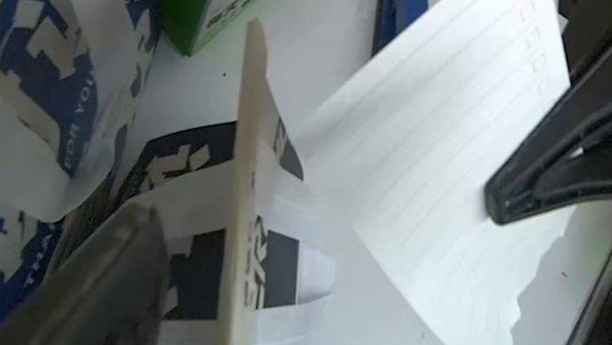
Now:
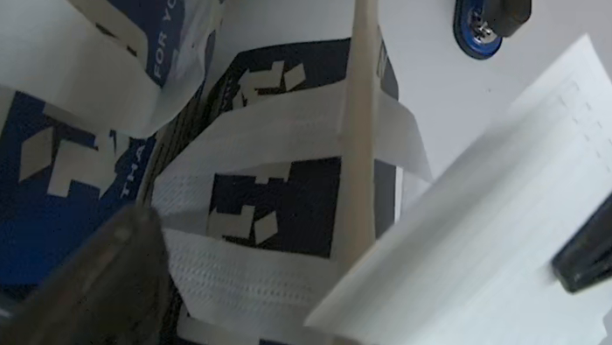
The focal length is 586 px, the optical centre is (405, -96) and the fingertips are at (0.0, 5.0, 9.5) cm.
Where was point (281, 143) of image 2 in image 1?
[184, 218]
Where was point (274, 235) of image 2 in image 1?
[175, 307]
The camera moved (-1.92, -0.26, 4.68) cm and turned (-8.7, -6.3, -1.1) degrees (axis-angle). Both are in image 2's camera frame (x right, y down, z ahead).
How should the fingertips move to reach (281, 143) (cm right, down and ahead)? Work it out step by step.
In image 1: (184, 218)
Lens distortion: small, but non-square pixels can throw off triangulation
Depth by eye: about 23.0 cm
Right of the camera: about -4.9 cm
Down from the camera: about 8.8 cm
Offset = (right, down, depth) - fingertips = (-4.9, 8.8, 23.0) - (0.0, 5.0, 9.5) = (-4.9, 3.8, 13.5) cm
Between the fingers? no
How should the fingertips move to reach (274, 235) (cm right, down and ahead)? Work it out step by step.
In image 1: (175, 307)
Lens distortion: small
With the camera's turn undone = (175, 307) rotated by (8.7, 6.3, 1.1) degrees = (256, 173)
Shift in y = 173 - 235 = -62 px
Pixels from centre = 173 - (-96) = 269 px
Depth = (focal length * move down - pixels from centre * move ahead) / shift = (586 * (-0.26) - 269 * 4.68) / (-62) = (-152.36 - 1258.92) / (-62) = -1411.28 / (-62) = 22.8 cm
Right of the camera: about -5.1 cm
Down from the camera: about 12.1 cm
Offset = (right, down, depth) - fingertips = (-5.1, 12.1, 22.8) - (0.0, 5.0, 9.5) = (-5.1, 7.1, 13.3) cm
Between the fingers? no
